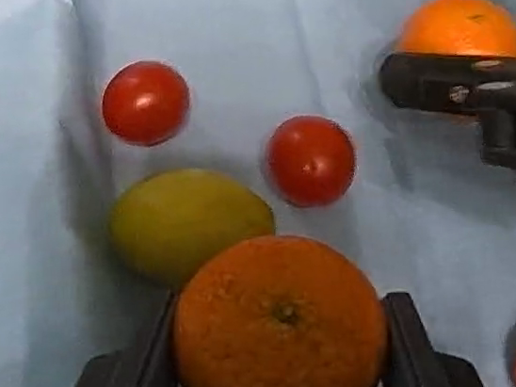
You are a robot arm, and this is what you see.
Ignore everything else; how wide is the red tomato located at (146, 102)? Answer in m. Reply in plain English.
Best guess: 0.029 m.
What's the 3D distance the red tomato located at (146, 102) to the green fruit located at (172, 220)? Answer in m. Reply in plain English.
~0.049 m
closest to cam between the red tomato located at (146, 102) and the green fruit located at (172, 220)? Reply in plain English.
Pretty sure it's the green fruit.
